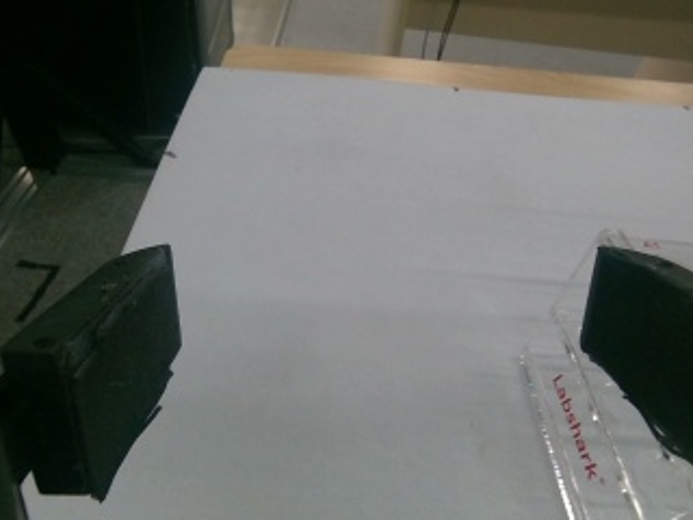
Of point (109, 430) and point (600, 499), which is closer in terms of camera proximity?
point (109, 430)

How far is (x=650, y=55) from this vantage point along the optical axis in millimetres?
1452

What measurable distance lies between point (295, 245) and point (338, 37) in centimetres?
225.7

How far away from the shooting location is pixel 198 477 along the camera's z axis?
152mm

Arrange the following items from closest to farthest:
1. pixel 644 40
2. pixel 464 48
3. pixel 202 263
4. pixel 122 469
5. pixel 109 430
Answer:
1. pixel 109 430
2. pixel 122 469
3. pixel 202 263
4. pixel 644 40
5. pixel 464 48

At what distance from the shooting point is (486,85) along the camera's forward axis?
436 millimetres

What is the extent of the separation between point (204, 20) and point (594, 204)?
1.330 meters

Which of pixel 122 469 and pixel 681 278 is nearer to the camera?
pixel 681 278

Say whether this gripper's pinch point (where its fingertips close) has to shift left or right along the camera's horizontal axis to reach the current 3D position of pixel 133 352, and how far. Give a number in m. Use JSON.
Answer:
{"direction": "left", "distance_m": 0.041}

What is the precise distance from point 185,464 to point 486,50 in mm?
2210

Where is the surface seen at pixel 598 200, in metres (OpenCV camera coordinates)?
(0.154, -0.036, 0.291)

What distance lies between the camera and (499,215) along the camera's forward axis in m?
0.269

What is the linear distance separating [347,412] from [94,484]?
119mm

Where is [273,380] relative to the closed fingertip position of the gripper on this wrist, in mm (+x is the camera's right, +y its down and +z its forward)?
(-34, 40, 67)

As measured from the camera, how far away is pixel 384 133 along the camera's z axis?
1.037 feet

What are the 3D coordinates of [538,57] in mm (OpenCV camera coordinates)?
(815, -863, 2015)

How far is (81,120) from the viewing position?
4.126ft

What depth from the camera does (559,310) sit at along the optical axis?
0.218m

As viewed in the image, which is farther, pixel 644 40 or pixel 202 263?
pixel 644 40

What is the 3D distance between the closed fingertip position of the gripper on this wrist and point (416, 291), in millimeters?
112

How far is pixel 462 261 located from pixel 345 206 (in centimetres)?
6.9

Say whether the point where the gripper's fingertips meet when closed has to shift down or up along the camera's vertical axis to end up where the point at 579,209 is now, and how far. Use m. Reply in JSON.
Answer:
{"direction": "up", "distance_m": 0.037}

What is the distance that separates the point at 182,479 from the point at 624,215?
27.5cm

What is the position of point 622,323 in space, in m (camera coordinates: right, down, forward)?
(0.053, 0.012, 0.091)

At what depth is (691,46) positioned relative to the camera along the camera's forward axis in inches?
56.09

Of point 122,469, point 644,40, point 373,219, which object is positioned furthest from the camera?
point 644,40

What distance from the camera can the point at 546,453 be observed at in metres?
0.174
